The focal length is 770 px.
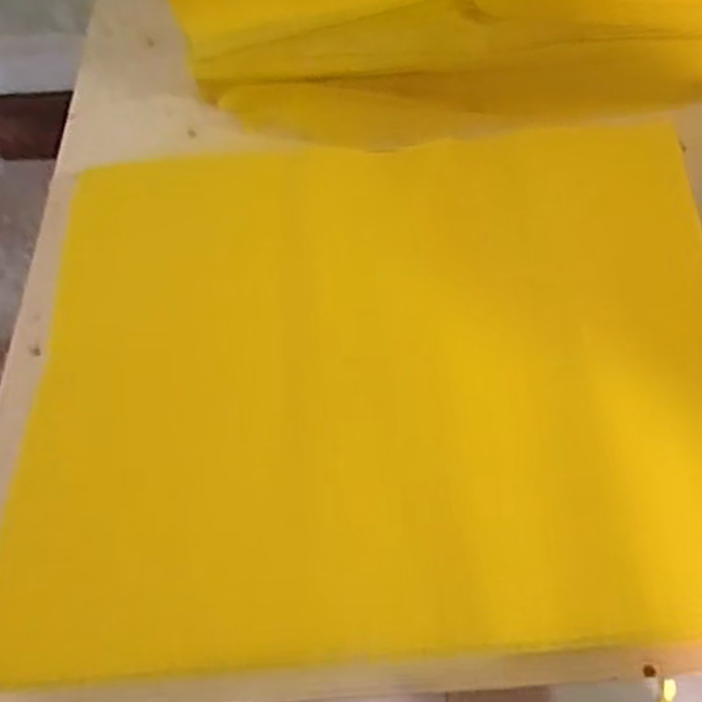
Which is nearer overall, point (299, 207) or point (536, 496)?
point (536, 496)

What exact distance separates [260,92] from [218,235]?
0.478 ft

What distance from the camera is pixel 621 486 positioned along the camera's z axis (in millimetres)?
357

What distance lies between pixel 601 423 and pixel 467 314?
8.9 centimetres

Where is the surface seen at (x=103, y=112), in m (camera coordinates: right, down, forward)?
(-0.181, -0.176, 0.562)

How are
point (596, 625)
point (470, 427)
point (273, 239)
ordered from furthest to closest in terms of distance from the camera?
point (273, 239) > point (470, 427) > point (596, 625)

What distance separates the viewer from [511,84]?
1.673 ft

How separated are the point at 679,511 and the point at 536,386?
87mm

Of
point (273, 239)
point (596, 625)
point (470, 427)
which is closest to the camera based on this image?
point (596, 625)

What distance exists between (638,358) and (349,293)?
15.5cm

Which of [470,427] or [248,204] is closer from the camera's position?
[470,427]

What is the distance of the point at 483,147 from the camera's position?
1.442ft

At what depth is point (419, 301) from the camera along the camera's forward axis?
41.6 cm

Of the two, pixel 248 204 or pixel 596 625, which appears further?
pixel 248 204

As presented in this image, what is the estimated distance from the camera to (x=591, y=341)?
0.391 metres

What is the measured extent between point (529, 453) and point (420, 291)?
0.104 meters

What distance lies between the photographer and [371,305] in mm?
416

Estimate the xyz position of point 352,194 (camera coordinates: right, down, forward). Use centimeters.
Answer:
(0.1, -9.1, 44.0)

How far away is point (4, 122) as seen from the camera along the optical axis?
1058mm

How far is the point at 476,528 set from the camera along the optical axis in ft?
1.190

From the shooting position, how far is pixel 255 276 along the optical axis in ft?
1.395

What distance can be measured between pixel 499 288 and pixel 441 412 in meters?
0.078

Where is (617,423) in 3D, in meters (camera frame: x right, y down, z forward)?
(0.130, 0.034, 0.369)
